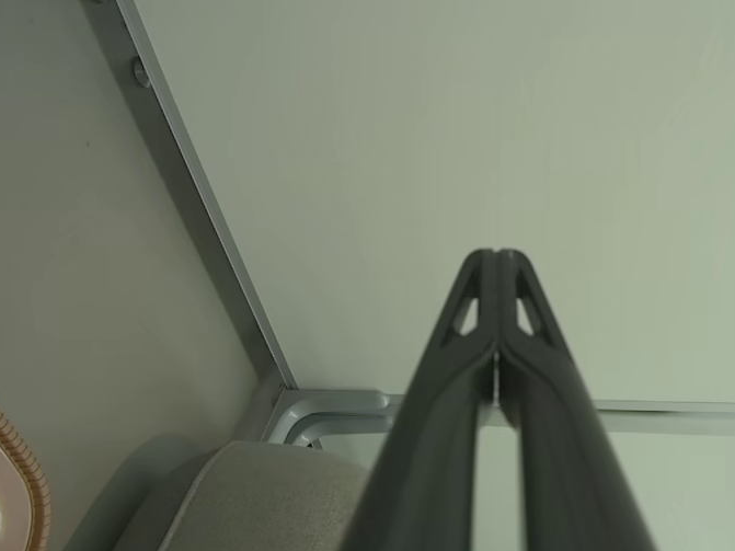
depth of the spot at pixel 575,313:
71.3 cm.
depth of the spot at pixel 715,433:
76.7 cm.
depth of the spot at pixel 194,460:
79.8 cm.
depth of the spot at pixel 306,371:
94.3 cm.
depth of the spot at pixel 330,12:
55.0 cm.
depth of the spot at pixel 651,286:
64.9 cm.
